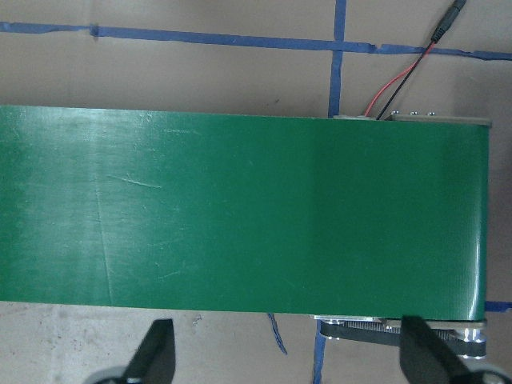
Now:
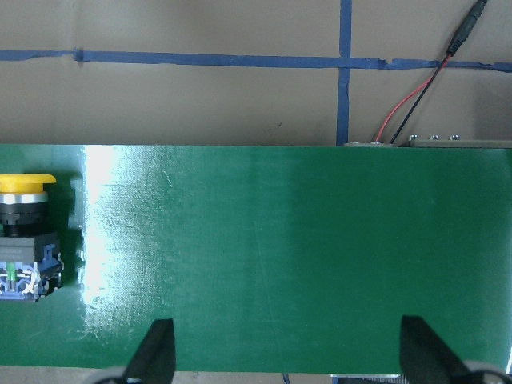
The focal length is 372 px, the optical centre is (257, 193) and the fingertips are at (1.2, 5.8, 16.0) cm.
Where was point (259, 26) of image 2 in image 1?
[261, 9]
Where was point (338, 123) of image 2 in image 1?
[331, 101]
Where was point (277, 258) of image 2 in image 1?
[277, 215]
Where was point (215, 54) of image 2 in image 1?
[220, 33]
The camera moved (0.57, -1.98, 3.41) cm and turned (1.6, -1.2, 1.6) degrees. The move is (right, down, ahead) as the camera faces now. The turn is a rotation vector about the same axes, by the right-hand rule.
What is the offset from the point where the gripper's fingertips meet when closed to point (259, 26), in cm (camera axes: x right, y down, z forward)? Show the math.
Match in image 1: (261, 9)
Lens distortion: small
With the camera's turn undone = (261, 9) rotated by (-1.6, 1.2, -1.6) degrees = (264, 22)
Shift in x = 264 - 259 = 5 px, too small to triangulate
Estimated depth ≈ 32.8 cm
Right of the camera = (x - centre x) · depth / focal length = (259 - 257) · 32.8 / 372 = 0.2 cm
Down from the camera = (y - centre y) · depth / focal length = (26 - 193) · 32.8 / 372 = -14.7 cm
From the fingertips = (right, down, depth) - fingertips = (0.2, -14.7, 32.8) - (1.2, 5.8, 16.0) = (-1.0, -20.5, 16.8) cm
Is that point where the fingertips would close? no
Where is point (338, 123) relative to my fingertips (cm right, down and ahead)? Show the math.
Match in image 1: (331, 101)
Lens distortion: small
With the camera's turn undone = (331, 101) rotated by (-1.6, 1.2, -1.6) degrees = (336, 109)
Shift in y = 109 - 123 = -14 px
Pixels from centre = 109 - 193 = -84 px
Depth = (focal length · move down - pixels from centre · move ahead) / shift = (372 · (-1.98) - (-84) · 3.41) / (-14) = (-736.56 - (-286.44)) / (-14) = -450.12 / (-14) = 32.2 cm
Right of the camera = (x - centre x) · depth / focal length = (338 - 257) · 32.2 / 372 = 7.0 cm
Down from the camera = (y - centre y) · depth / focal length = (123 - 193) · 32.2 / 372 = -6.1 cm
From the fingertips = (right, down, depth) - fingertips = (7.0, -6.1, 32.2) - (1.2, 5.8, 16.0) = (5.8, -11.9, 16.2) cm
Is that point where the fingertips would close? no
